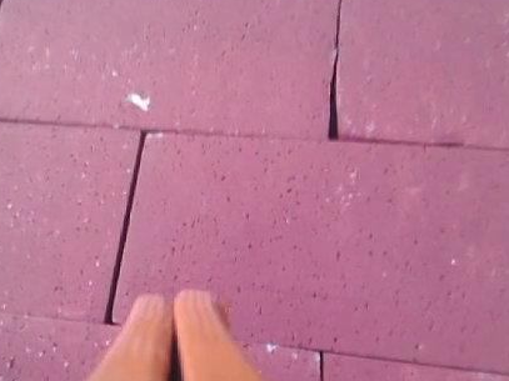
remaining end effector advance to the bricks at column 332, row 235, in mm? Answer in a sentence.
Only counting the approach direction, the bricks at column 332, row 235 is forward of the fingertip plane by 199 millimetres.
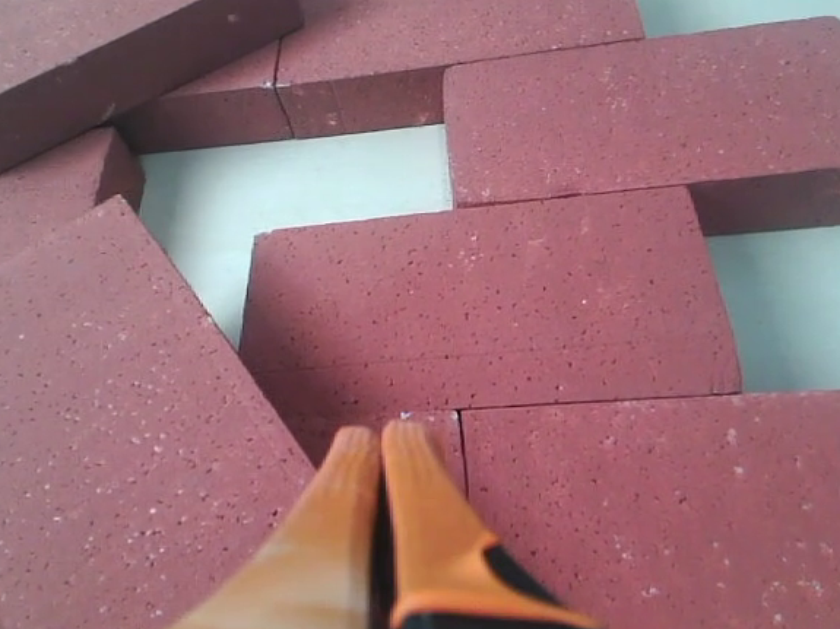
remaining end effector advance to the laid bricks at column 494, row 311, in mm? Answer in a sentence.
Only counting the approach direction, the laid bricks at column 494, row 311 is forward of the fingertip plane by 225 millimetres.
